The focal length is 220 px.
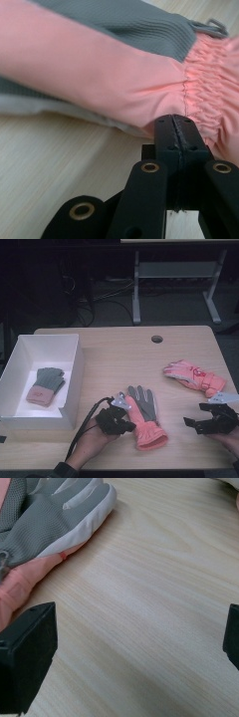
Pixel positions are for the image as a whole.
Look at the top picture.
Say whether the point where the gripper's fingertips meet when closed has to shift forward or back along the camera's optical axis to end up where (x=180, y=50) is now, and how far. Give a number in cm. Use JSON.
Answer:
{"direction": "forward", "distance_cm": 3.5}

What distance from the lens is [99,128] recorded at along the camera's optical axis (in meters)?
0.132

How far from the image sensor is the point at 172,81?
0.407ft

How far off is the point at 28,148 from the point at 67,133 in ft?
0.069

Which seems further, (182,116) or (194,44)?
(194,44)

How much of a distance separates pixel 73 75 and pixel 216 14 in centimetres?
13.7

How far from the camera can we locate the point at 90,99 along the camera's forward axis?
11.8 centimetres

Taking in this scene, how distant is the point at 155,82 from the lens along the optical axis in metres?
0.121

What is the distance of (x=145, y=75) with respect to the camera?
121 millimetres

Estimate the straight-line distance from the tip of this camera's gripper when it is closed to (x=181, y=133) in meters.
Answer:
0.021

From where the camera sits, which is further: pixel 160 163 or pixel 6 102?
pixel 6 102

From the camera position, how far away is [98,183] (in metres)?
0.122

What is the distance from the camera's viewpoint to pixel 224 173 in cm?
6.4

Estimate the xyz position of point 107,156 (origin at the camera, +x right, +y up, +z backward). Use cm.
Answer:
(-0.7, -2.2, -12.7)

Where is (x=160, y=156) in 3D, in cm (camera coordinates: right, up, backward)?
(1.5, -1.4, -7.8)

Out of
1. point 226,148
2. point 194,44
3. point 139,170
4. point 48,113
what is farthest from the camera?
point 194,44

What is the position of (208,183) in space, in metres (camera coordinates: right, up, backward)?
(0.028, -0.020, -0.065)

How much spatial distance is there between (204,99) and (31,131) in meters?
0.101

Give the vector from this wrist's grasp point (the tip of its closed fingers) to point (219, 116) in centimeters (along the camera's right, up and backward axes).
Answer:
(2.8, 0.8, -0.4)

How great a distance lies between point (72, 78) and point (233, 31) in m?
0.142

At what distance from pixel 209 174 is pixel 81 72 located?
92mm

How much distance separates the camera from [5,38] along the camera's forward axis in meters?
0.131

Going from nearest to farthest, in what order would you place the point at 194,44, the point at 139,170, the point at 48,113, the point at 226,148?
the point at 139,170 < the point at 226,148 < the point at 48,113 < the point at 194,44

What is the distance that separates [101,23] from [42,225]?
12.2 centimetres

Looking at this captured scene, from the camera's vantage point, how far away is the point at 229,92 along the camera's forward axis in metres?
0.123

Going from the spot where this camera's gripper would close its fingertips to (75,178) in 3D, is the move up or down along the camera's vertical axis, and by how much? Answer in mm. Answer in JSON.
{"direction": "down", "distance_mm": 26}

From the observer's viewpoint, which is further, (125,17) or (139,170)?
(125,17)
